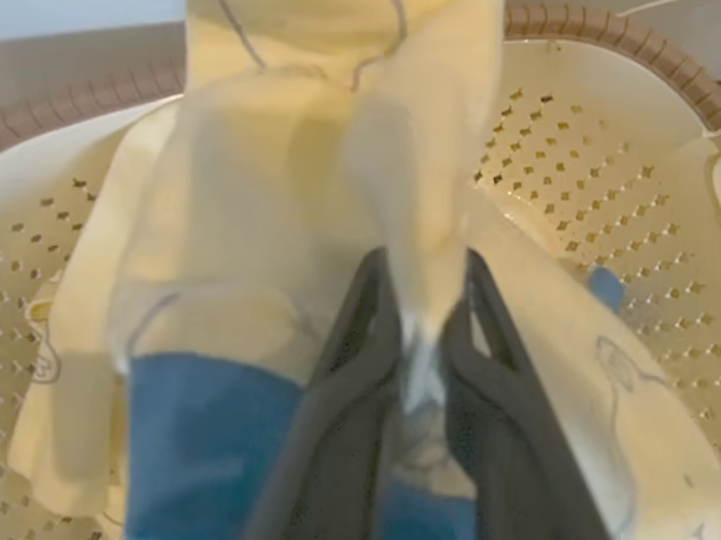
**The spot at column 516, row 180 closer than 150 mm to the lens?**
No

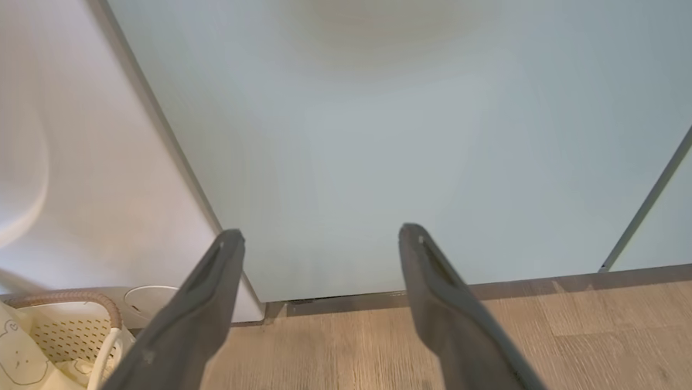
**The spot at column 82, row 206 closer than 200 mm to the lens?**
No

